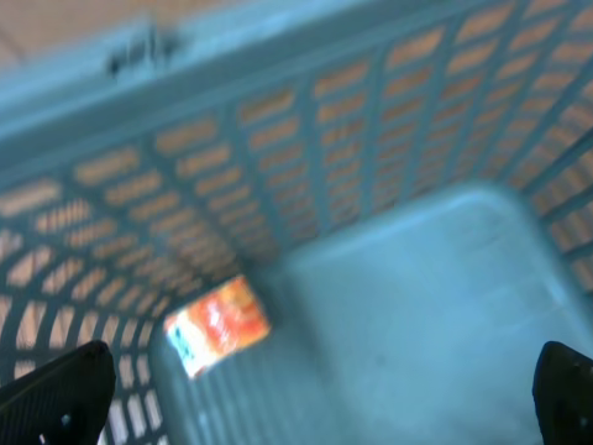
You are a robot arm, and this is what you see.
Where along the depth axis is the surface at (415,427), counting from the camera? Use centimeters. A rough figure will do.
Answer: It's roughly 32 cm from the lens.
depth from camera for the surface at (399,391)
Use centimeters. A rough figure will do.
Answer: 33 cm or so.
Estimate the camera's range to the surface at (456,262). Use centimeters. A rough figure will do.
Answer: Its depth is about 35 cm.
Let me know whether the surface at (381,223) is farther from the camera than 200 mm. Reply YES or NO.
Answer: YES
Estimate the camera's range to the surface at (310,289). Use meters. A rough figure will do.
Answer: I'd say 0.36 m.
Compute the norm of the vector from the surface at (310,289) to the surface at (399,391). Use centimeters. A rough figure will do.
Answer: I'd say 11 cm.
